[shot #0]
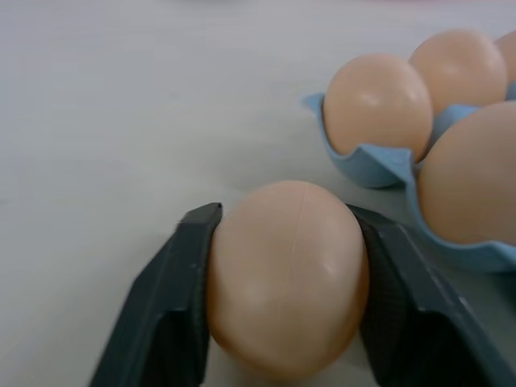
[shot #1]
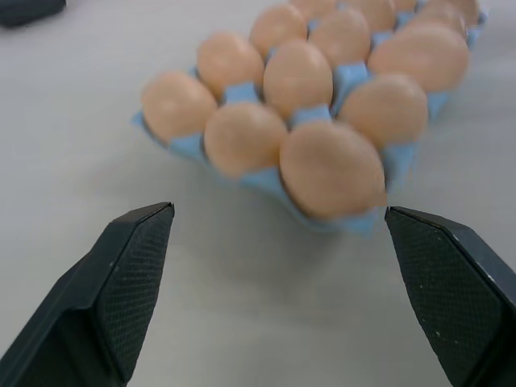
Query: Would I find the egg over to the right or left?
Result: left
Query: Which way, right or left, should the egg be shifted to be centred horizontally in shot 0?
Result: left
